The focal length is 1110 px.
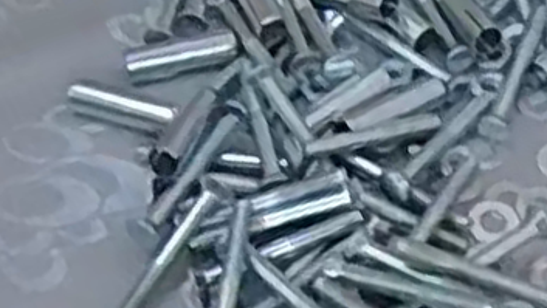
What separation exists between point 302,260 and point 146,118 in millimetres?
81

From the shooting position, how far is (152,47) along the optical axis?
0.39 metres

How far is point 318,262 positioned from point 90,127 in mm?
98

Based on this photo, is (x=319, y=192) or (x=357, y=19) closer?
(x=319, y=192)

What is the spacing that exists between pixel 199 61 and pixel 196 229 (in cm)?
7.7

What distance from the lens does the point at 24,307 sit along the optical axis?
1.116ft

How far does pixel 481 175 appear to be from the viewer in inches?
14.34

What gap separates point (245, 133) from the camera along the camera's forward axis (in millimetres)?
375

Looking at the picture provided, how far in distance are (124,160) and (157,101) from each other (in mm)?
27

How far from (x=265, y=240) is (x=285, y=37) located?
0.280ft

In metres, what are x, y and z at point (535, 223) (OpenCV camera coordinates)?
(0.079, 0.021, 0.335)

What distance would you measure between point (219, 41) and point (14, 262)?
107 millimetres

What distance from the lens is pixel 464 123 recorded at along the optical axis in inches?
14.68

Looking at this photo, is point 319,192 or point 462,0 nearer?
point 319,192

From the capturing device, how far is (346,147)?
1.171 ft

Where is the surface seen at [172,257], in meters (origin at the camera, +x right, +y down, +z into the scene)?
(-0.031, 0.031, 0.339)

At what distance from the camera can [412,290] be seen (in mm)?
321

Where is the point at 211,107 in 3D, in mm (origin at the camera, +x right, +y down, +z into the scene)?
(-21, -16, 378)

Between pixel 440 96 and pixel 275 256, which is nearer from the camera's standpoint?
pixel 275 256

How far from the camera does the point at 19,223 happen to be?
35.7 centimetres

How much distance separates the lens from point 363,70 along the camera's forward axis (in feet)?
1.28
